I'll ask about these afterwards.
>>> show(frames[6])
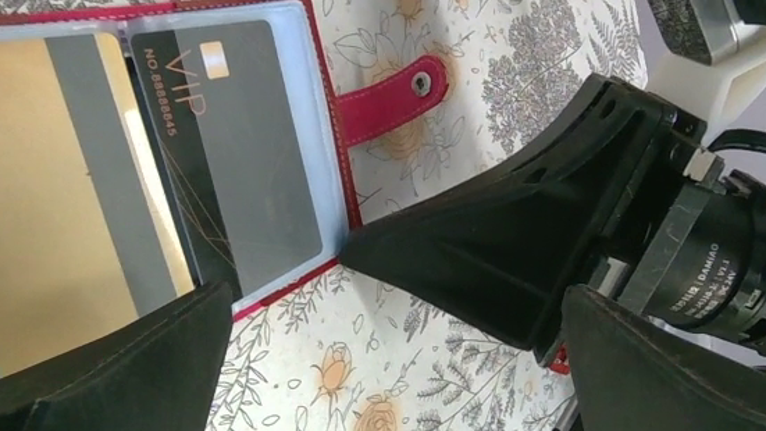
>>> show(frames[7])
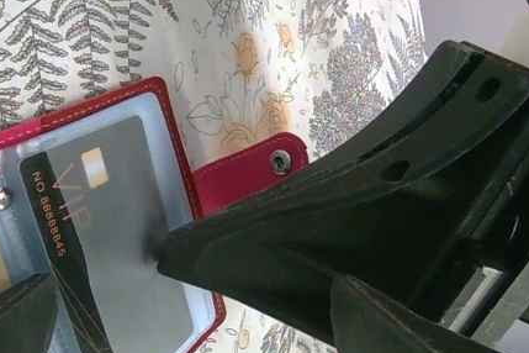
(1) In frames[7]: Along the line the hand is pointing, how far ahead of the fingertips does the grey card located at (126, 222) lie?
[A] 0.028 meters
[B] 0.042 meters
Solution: A
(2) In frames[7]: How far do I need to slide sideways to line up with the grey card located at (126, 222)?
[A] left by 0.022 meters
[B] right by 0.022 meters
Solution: A
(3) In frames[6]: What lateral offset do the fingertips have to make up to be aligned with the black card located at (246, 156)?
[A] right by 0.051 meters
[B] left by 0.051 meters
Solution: B
